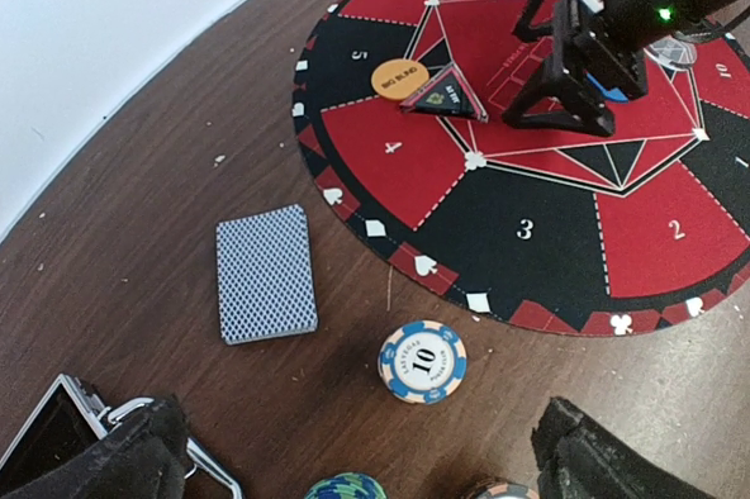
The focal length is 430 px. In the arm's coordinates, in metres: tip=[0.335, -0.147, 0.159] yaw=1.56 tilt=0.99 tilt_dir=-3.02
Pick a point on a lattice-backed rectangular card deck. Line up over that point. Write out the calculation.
Lattice-backed rectangular card deck: pixel (266, 302)
Spot straight below the gripper: (408, 438)
Offset right in the picture: about -0.084 m
Offset up in the picture: about 0.081 m
Picture right, in the arm's axes = (cos(yaw), sin(yaw)) = (cos(1.56), sin(1.56)) = (0.011, 1.000)
Picture up, in the arm's axes = (-sin(yaw), cos(yaw)) = (-1.000, 0.011)
Move = offset right * picture right + offset up * picture up = -0.084 * (0.011, 1.000) + 0.081 * (-1.000, 0.011) = (-0.082, -0.083) m
Target = tip + move = (0.335, -0.147) + (-0.082, -0.083) = (0.253, -0.230) m
Distance to move = sqrt((-0.082)^2 + (-0.083)^2) = 0.117 m
Lined up already (within 0.02 m)? 0.117 >= 0.02, so no
